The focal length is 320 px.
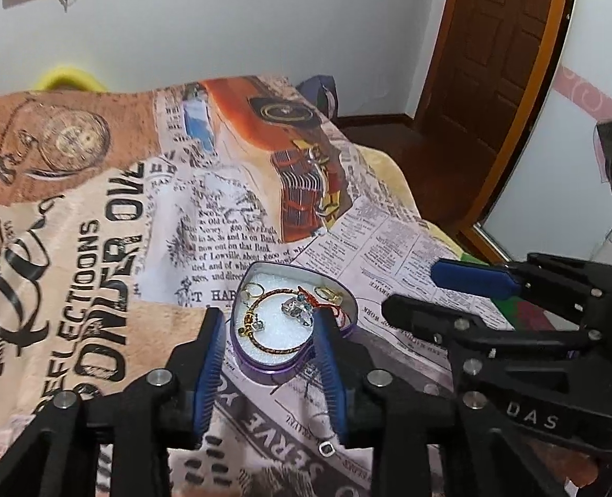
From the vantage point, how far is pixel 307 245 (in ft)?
1.095

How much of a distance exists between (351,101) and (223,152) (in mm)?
1510

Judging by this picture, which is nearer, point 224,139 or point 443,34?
point 224,139

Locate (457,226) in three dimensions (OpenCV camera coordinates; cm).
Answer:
(71.0, -9.5, 138.6)

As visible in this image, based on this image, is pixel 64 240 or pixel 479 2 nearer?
pixel 64 240

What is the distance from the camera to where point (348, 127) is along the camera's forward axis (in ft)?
6.204

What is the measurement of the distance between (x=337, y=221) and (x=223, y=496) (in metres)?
0.297

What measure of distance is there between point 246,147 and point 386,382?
512 mm

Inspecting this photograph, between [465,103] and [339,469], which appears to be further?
[465,103]

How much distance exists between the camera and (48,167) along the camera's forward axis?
349 mm

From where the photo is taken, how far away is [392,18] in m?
1.443

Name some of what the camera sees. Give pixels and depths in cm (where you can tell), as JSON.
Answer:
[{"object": "small silver ring", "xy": [326, 449]}, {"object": "wooden door", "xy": [495, 30], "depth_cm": 124.5}, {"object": "purple heart-shaped tin", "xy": [270, 364], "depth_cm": 20.6}]

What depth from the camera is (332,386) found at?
81mm

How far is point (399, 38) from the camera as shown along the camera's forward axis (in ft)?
5.160

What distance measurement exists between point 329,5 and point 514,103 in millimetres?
1095

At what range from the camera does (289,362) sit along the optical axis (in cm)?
21.0

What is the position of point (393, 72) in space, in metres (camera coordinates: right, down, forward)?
(0.576, -1.090, 1.754)

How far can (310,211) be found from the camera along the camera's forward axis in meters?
0.382
